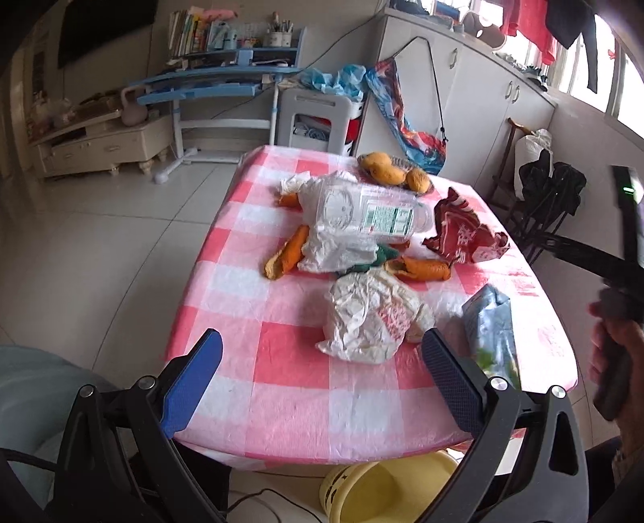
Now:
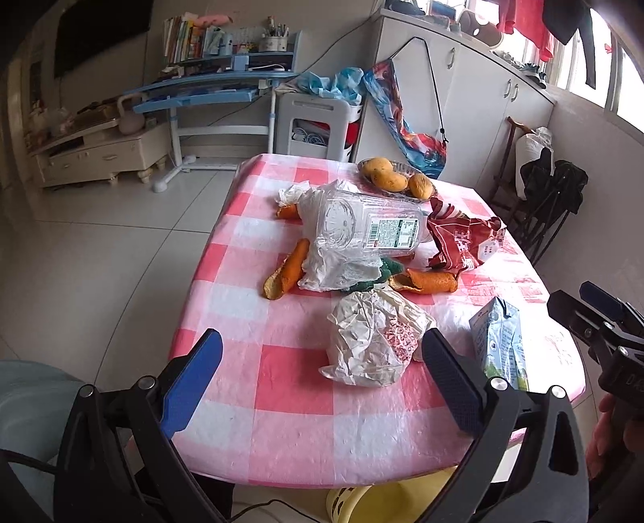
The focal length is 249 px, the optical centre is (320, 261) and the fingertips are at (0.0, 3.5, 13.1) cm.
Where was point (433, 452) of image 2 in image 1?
[426, 431]
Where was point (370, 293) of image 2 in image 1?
[365, 275]
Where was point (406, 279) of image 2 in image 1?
[401, 265]
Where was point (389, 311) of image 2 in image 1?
[383, 292]
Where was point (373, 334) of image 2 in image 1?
[368, 312]
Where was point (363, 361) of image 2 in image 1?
[358, 337]
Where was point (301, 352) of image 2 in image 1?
[299, 329]
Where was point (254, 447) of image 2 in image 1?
[252, 419]
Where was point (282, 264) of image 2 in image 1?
[283, 247]
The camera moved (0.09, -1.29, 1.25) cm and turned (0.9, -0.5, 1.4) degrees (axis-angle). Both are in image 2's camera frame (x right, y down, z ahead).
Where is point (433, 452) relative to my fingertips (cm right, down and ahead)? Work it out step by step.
Match in image 1: (426, 431)
Lens distortion: too large to triangulate
Depth by eye ≈ 13.4 cm
Right of the camera ≈ 8.8 cm
Down from the camera ≈ 14.8 cm
From the fingertips = (right, down, depth) - fingertips = (8.8, 14.8, 13.4) - (0.0, 3.5, 13.1) = (8.8, 11.3, 0.3) cm
Between the fingers? no
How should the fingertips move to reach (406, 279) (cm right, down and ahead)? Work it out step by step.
Match in image 1: (401, 265)
Lens distortion: too large to triangulate
Depth by eye ≈ 24.8 cm
Right of the camera ≈ 9.0 cm
Down from the camera ≈ 1.9 cm
From the fingertips = (right, down, depth) - fingertips = (9.0, 1.9, 24.8) - (0.0, 3.5, 13.1) = (9.0, -1.6, 11.7) cm
Between the fingers? no
